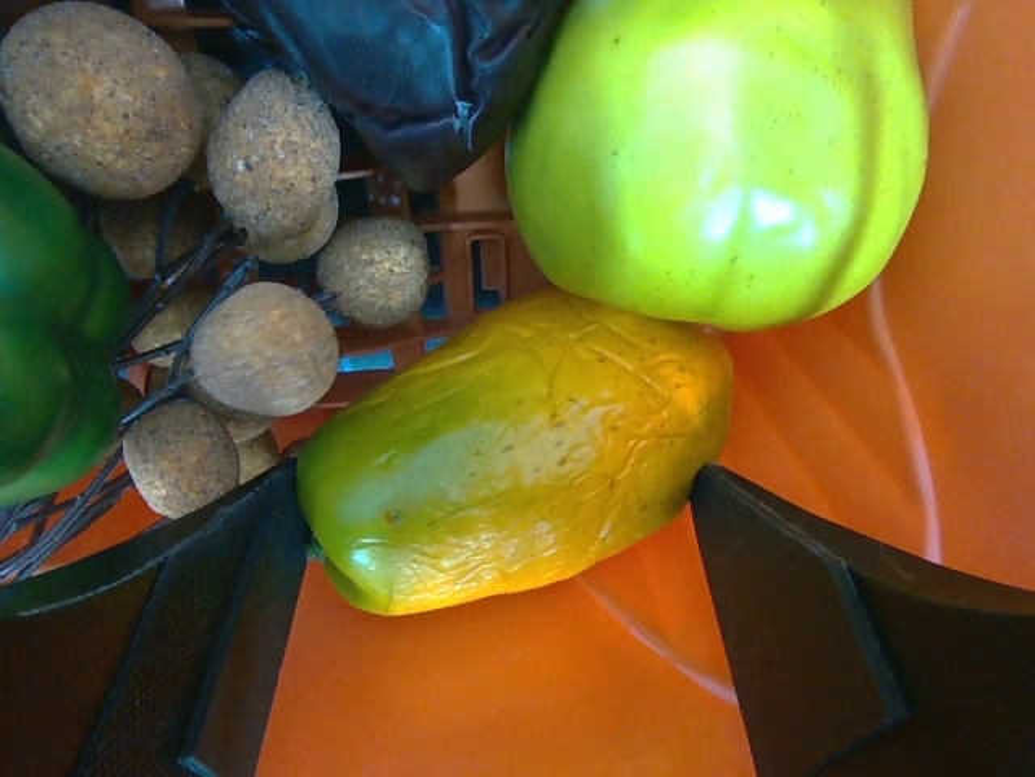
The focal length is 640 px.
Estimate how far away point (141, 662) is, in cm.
7.8
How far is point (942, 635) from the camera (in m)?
0.06
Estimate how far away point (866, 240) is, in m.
0.10
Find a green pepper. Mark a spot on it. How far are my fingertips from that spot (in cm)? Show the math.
Where the fingertips would meet: at (504, 470), depth ≈ 14.9 cm
Green pepper: at (62, 279), depth ≈ 9.3 cm
Ahead = object depth − fingertip depth = 9.3 − 14.9 = -5.6 cm
Right of the fingertips ≈ -6.4 cm
Down from the fingertips ≈ -3.5 cm
Total distance = √(ahead² + right² + down²) = √((-5.6)² + (-6.4)² + (-3.5)²) = 9.2 cm
